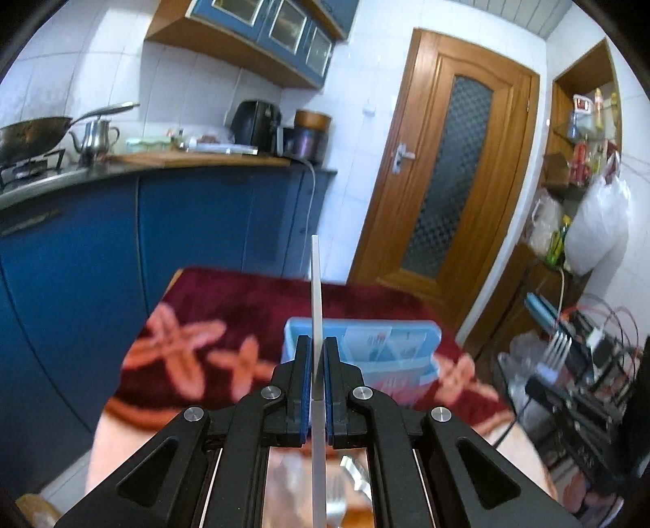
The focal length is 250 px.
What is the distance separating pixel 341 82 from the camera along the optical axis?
4.062ft

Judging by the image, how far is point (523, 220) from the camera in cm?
106.3

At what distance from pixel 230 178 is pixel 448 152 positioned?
3.791 ft

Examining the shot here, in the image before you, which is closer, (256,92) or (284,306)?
(284,306)

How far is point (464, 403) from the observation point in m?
0.31

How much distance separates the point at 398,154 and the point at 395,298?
1012 millimetres

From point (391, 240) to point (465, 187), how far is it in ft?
1.84

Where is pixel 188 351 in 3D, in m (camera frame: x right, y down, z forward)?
(-0.177, 0.099, 0.296)

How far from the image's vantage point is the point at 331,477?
0.19 meters

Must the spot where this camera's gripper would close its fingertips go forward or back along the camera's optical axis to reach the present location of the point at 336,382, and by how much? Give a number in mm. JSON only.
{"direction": "back", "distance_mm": 43}

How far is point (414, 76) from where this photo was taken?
1.00 m

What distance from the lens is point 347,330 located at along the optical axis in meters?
0.27

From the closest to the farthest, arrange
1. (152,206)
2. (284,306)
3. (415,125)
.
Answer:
1. (284,306)
2. (152,206)
3. (415,125)

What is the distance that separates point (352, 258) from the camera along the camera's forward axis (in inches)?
65.63

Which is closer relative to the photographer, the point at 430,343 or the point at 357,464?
the point at 357,464

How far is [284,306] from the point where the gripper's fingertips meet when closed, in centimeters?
32.2

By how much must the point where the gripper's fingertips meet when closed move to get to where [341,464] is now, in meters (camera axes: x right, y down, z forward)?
(0.023, 0.161, 0.081)

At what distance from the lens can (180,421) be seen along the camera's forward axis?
0.06m

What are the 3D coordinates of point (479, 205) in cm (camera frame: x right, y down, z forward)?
(92.4, -41.9, 120.0)

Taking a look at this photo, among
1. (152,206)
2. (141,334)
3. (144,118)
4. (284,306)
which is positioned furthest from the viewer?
(144,118)

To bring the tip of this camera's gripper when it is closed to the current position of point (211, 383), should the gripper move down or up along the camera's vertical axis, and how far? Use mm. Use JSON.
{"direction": "down", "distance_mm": 94}

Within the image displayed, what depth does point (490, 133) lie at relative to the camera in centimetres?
100.6

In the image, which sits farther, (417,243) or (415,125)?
(417,243)

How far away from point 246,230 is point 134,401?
0.81 metres

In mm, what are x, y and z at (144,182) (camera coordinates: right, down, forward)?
(-412, -223, 452)

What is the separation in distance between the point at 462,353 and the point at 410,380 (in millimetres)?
263

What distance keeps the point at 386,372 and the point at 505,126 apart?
1.57 metres
